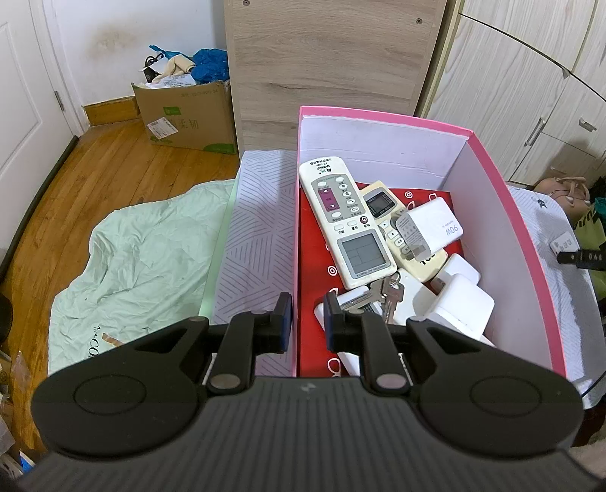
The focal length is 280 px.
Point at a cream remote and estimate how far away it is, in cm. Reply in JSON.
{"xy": [360, 253], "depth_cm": 24.5}
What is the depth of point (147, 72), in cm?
72.6
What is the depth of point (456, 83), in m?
0.51
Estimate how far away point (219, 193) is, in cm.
72.8
